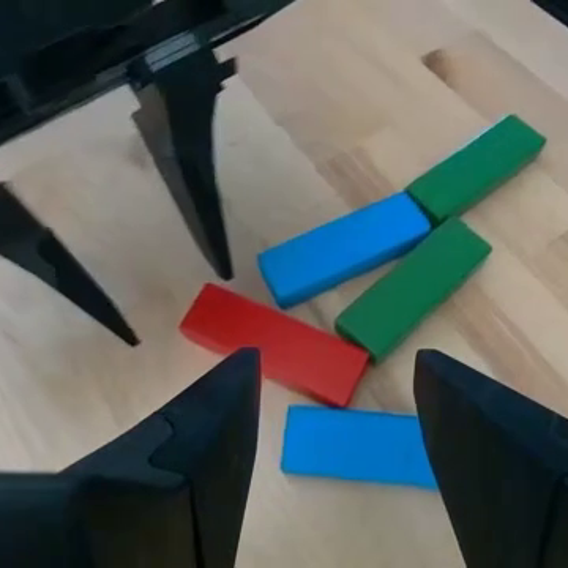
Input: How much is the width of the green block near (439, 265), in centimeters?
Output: 2.4 cm
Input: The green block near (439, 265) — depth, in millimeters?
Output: 221 mm
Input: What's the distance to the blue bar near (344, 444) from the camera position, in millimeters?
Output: 188 mm
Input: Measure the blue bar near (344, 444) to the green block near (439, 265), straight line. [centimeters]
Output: 8.7 cm
